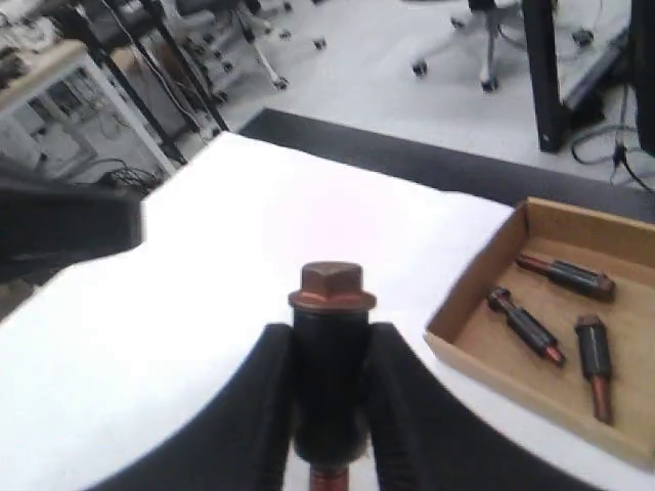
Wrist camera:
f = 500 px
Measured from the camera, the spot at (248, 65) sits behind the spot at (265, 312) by 2296mm.
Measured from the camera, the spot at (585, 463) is 305mm away.
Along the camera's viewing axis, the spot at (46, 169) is 2910mm out.
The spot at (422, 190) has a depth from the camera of 528mm.
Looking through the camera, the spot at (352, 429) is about 107mm away.
